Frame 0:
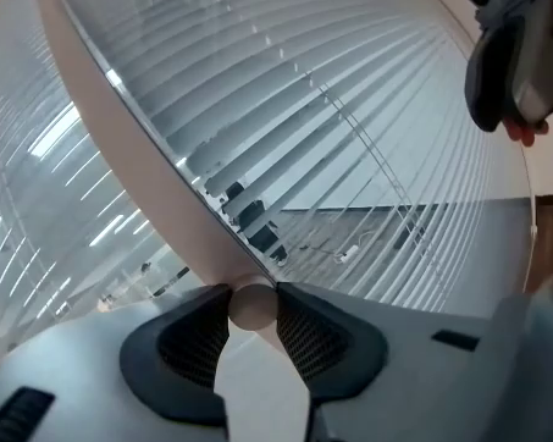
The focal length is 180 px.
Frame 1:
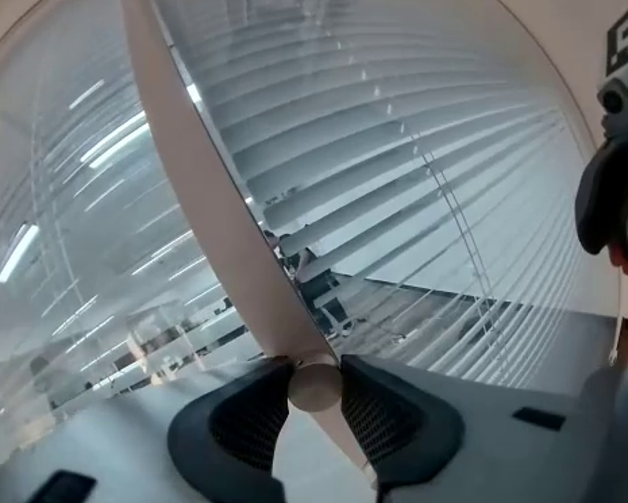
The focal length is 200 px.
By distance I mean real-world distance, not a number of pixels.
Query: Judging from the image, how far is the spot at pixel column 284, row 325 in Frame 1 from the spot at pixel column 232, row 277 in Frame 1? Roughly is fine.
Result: 41 mm
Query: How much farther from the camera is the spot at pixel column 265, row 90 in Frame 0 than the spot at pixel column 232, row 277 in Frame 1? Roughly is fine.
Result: 23 mm
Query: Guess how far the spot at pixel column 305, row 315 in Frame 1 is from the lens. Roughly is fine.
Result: 110 mm
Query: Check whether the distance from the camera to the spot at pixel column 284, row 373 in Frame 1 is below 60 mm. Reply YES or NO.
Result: NO
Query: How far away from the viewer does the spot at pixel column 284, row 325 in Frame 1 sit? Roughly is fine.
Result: 112 mm
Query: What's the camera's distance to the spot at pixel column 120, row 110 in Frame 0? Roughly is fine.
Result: 85 mm
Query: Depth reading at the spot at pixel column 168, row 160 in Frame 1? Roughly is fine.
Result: 104 mm
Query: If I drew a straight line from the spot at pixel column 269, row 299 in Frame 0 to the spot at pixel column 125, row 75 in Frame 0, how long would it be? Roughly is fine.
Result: 208 mm
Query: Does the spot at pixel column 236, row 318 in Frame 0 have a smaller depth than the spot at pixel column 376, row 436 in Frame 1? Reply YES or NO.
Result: NO
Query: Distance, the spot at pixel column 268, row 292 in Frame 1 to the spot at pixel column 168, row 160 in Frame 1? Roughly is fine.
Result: 102 mm
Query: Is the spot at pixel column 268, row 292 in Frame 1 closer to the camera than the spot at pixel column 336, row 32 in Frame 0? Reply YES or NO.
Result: YES
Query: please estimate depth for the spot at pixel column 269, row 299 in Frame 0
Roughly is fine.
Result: 103 mm
